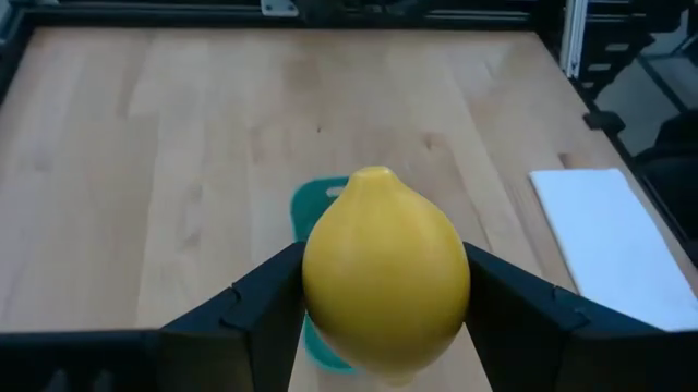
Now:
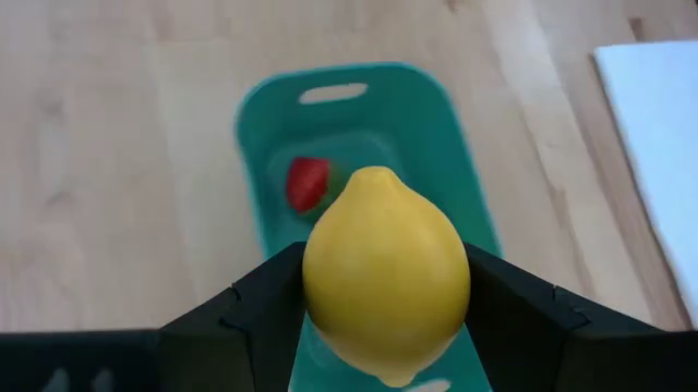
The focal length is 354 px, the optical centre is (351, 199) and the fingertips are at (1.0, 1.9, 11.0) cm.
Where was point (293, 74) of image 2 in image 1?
[324, 179]
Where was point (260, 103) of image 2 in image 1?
[304, 194]
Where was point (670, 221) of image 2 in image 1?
[593, 290]
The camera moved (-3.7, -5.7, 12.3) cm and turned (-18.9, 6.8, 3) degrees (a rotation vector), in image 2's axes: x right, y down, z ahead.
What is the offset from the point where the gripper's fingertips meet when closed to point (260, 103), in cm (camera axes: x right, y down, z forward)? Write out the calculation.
In image 1: (304, 194)
Lens distortion: small
With the camera's turn undone = (304, 194) rotated by (18.9, -6.8, -3) degrees = (252, 74)
Parallax in y = 74 - 103 = -29 px
Pixels from centre = 74 - 199 = -125 px
Depth = (focal length * move down - pixels from centre * move ahead) / parallax = (354 * (-5.7) - (-125) * 12.3) / (-29) = (-2017.8 - (-1537.5)) / (-29) = -480.3 / (-29) = 16.6 cm
Right of the camera = (x - centre x) * depth / focal length = (260 - 351) * 16.6 / 354 = -4.3 cm
Down from the camera = (y - centre y) * depth / focal length = (103 - 199) * 16.6 / 354 = -4.5 cm
Offset = (right, down, depth) - fingertips = (-4.3, -4.5, 16.6) - (1.0, 1.9, 11.0) = (-5.3, -6.4, 5.6) cm
If I closed now, would that point be between the fingertips? no
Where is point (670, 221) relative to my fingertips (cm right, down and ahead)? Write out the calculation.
In image 1: (593, 290)
Lens distortion: small
With the camera's turn undone = (593, 290) rotated by (18.9, -6.8, -3) degrees = (532, 159)
Parallax in x = 532 - 670 = -138 px
Pixels from centre = 532 - 351 = 181 px
Depth = (focal length * move right - pixels from centre * move ahead) / parallax = (354 * (-3.7) - 181 * 12.3) / (-138) = (-1309.8 - 2226.3) / (-138) = -3536.1 / (-138) = 25.6 cm
Right of the camera ~ 23.3 cm
Down from the camera ~ 1.6 cm
Offset = (right, down, depth) - fingertips = (23.3, 1.6, 25.6) - (1.0, 1.9, 11.0) = (22.3, -0.3, 14.6) cm
If I closed now, would that point be between the fingertips? no
